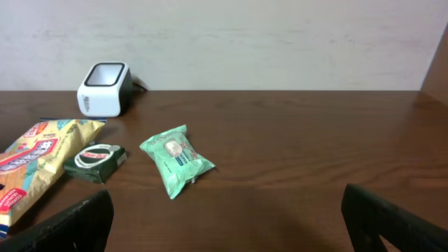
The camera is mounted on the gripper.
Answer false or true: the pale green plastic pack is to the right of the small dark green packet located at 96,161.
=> true
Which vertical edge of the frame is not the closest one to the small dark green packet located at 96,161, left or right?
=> right
